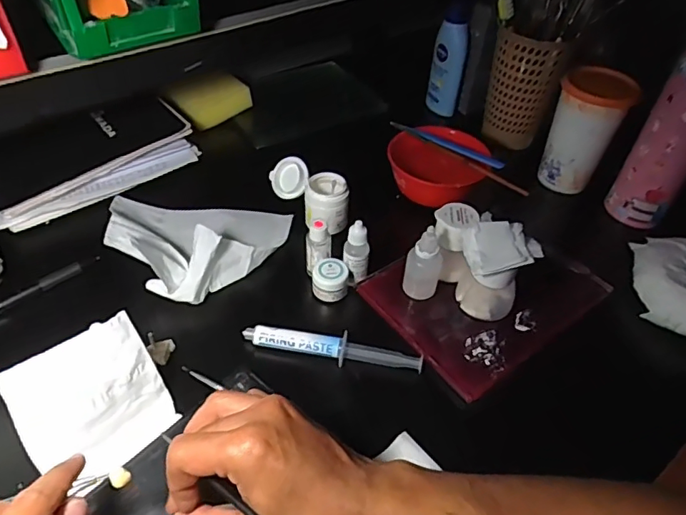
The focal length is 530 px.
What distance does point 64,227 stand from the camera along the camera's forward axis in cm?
53.4

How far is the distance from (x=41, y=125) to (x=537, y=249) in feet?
1.84

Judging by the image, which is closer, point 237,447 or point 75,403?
point 237,447

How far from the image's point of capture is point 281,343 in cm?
43.7

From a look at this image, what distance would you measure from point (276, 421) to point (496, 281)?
22.7 centimetres

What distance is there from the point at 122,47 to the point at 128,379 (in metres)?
0.25

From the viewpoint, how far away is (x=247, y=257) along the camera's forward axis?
49.5 centimetres

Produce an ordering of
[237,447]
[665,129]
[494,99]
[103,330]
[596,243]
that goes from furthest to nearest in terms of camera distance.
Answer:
[494,99] > [596,243] > [665,129] > [103,330] > [237,447]

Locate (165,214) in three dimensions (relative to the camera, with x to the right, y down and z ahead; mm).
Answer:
(-189, -46, 560)

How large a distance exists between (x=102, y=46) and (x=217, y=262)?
19.7 cm

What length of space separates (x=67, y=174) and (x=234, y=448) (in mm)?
403

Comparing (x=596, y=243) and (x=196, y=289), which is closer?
(x=196, y=289)

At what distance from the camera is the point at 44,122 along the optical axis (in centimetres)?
61.5

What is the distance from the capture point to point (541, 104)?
2.077 feet

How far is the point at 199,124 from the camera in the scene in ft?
2.19

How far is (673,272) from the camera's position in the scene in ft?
1.54

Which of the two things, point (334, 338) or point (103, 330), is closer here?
point (103, 330)

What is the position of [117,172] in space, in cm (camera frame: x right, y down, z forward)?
(-24.2, -9.1, 56.4)

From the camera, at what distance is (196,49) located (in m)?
0.66

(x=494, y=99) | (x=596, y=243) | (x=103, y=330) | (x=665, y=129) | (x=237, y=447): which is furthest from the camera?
(x=494, y=99)

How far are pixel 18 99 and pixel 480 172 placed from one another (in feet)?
1.73

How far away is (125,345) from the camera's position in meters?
0.37

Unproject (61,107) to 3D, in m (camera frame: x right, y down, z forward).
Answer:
(-0.333, -0.177, 0.622)
